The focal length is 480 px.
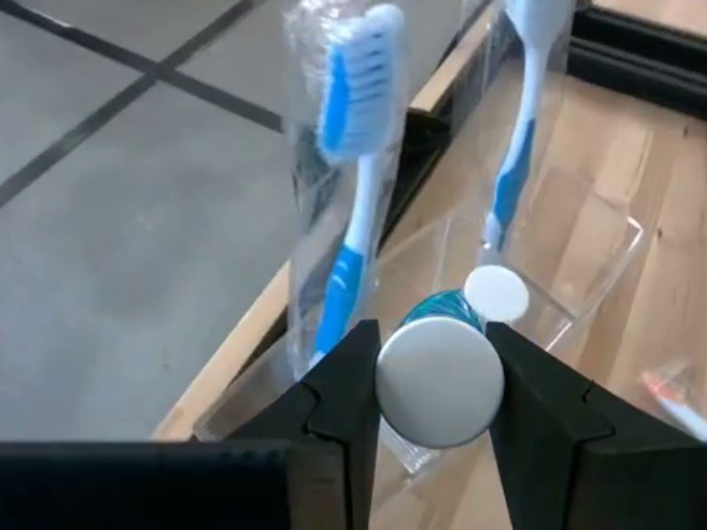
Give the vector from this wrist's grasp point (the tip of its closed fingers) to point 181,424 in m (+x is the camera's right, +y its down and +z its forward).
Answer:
(-0.096, 0.054, 0.116)

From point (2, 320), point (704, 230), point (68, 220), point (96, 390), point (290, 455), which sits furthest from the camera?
point (68, 220)

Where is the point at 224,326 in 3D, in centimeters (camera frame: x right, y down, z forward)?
(-30.4, 14.5, 115.2)

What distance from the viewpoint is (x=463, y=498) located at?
20.9 centimetres

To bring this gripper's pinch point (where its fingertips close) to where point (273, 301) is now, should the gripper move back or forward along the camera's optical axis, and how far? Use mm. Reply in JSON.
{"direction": "forward", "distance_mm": 154}

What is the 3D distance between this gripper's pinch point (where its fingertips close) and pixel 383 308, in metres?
0.154

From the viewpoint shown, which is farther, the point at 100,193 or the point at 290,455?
the point at 100,193

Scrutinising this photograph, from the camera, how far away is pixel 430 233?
28.7cm

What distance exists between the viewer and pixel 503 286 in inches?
6.17

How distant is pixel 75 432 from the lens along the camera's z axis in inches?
40.89

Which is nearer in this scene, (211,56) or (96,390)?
(96,390)

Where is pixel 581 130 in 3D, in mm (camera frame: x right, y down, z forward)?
(163, -96, 331)

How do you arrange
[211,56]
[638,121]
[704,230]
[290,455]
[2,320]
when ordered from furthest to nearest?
[211,56] → [2,320] → [638,121] → [704,230] → [290,455]

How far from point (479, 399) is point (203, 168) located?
146.4 centimetres

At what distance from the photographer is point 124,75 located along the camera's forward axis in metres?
1.685

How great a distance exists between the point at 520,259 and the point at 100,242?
128.5 cm

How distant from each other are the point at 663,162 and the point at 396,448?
264 mm

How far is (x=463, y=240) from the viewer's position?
0.283 meters

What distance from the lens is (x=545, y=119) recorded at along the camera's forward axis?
1.090ft

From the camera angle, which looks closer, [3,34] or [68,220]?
[68,220]

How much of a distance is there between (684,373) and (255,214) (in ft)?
3.936

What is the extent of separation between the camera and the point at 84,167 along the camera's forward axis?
1.458m

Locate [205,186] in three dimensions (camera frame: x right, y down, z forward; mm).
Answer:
(-422, -226, 1396)

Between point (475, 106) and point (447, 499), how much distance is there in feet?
0.864

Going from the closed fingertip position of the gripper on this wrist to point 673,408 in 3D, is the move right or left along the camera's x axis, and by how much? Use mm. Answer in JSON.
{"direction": "right", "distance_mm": 142}

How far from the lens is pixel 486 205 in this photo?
0.297 m

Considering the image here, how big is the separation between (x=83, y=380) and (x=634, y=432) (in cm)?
124.6
